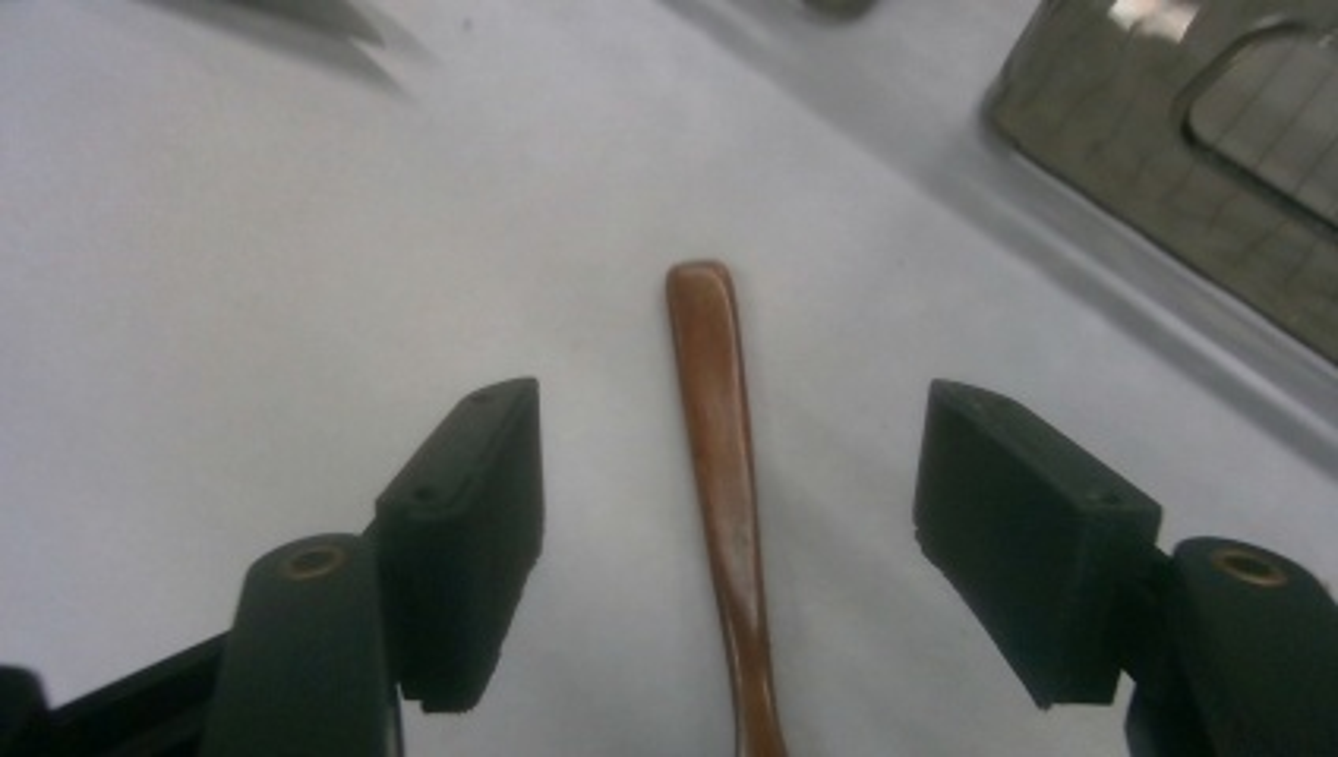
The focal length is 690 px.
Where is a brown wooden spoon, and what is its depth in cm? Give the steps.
Location: (705, 316)
Endpoints: (705, 513), (755, 506)
Size in pixels = sqrt((755 - 705)^2 + (513 - 506)^2) = 50 px
Physical size ≈ 1.1 cm
Depth = focal length * physical size / size in pixels = 690 * 1.1 / 50 = 15.2 cm
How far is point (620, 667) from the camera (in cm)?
15.0
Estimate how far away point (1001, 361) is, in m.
0.159
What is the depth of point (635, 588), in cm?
15.3
